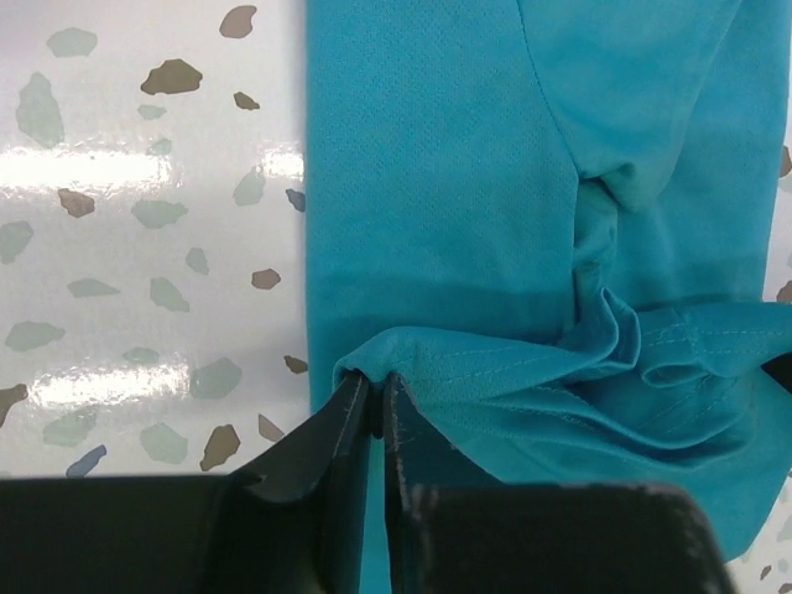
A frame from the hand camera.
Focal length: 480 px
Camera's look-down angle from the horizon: 72°
